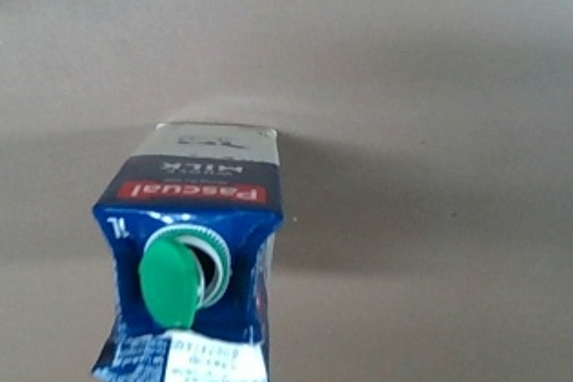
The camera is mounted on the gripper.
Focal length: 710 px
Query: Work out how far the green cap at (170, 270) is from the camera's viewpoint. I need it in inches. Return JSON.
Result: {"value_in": 9.7}
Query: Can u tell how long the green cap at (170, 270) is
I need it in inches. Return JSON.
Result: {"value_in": 1.3}
